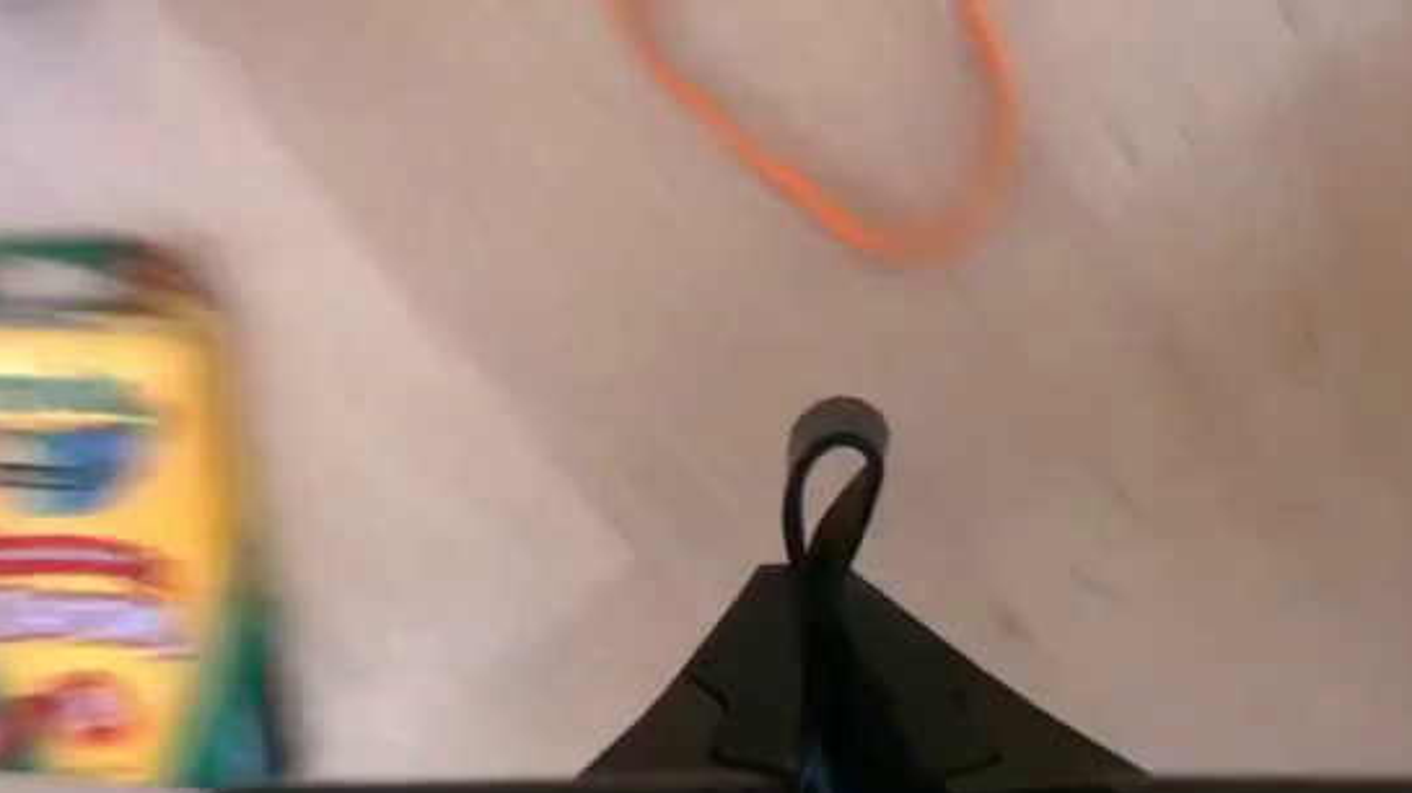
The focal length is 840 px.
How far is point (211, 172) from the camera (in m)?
0.15
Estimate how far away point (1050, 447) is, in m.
0.14
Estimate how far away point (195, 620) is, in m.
0.16
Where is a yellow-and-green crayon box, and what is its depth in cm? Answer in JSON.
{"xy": [79, 483], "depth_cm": 15.8}
